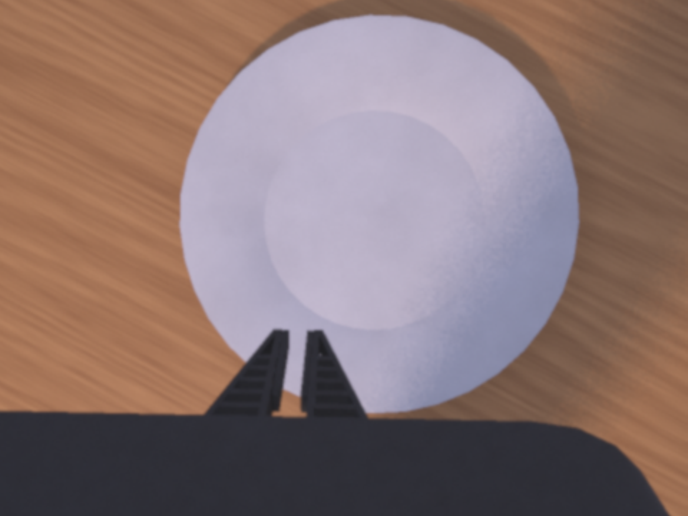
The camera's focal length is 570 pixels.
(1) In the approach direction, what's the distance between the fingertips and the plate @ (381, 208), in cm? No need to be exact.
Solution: 17 centimetres along the approach axis.
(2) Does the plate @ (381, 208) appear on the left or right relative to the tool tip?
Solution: Confirmed: right.
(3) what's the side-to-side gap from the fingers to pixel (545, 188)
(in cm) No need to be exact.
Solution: 11 centimetres right or so.
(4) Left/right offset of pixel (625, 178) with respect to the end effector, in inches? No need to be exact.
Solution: 6 inches right.
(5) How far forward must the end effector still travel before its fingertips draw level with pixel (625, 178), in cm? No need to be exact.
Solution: About 17 centimetres.
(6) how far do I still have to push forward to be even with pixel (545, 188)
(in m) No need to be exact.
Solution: 0.16 metres along the approach axis.
